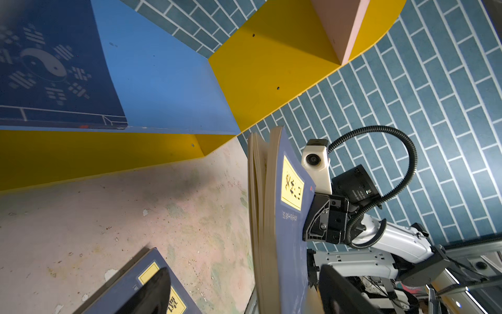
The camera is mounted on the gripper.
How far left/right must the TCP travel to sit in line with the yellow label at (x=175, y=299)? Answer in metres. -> Left by 0.109 m
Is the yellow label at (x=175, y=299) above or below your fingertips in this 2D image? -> Below
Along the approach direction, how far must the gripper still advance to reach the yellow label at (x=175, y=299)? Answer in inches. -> 4.3 in
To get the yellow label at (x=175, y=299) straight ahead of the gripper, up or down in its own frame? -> Down
